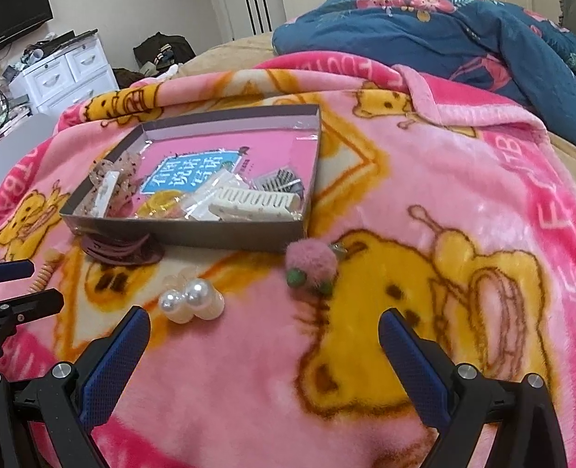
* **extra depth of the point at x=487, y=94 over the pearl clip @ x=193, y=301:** 17.1 cm
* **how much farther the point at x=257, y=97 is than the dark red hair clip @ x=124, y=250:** 23.0 cm
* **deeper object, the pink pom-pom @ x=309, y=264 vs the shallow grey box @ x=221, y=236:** the shallow grey box
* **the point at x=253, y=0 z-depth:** 235.6 cm
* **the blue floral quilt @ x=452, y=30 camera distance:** 37.2 cm
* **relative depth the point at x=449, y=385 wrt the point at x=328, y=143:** -28.5 cm
